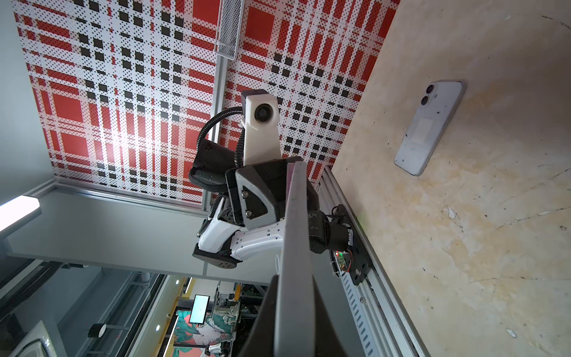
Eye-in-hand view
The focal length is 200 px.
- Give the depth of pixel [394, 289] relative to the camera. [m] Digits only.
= 0.350
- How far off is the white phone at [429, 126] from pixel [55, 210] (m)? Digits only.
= 1.214
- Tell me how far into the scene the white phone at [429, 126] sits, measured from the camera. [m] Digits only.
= 0.335
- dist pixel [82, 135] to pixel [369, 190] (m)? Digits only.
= 0.894
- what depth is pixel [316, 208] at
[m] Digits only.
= 0.192
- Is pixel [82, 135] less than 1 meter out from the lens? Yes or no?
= yes
